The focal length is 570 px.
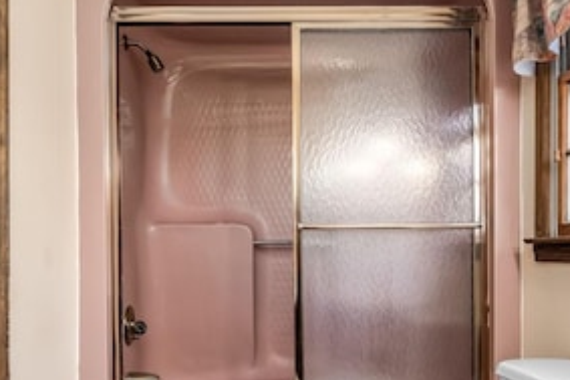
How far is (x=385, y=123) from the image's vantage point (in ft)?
6.62

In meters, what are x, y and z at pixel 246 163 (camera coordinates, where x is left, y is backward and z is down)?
(0.18, -2.76, -0.11)

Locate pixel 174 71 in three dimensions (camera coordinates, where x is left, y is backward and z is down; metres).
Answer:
(0.52, -2.79, -0.54)

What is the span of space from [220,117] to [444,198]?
1.21 m

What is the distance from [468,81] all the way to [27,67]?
1.39 m

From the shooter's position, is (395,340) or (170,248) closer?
(395,340)

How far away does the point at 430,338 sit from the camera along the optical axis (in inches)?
77.1

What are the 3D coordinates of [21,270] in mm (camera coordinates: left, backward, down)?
(670, -1439, 209)

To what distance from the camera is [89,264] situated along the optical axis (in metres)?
1.87

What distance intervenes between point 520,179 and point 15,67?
154cm

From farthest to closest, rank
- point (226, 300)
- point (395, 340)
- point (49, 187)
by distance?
1. point (226, 300)
2. point (395, 340)
3. point (49, 187)

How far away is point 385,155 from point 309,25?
0.51m

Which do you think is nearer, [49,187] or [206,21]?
[49,187]

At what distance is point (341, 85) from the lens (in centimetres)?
203

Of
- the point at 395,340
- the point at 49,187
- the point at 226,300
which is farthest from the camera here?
the point at 226,300

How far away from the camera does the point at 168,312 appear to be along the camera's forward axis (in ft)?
8.81

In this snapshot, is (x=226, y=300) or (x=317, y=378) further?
(x=226, y=300)

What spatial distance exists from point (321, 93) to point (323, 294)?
27.3 inches

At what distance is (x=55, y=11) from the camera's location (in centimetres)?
179

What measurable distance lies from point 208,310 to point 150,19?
134cm

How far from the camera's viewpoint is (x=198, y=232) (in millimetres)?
2718

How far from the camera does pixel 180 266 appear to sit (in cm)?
271

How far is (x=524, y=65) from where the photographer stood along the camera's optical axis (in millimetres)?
1792
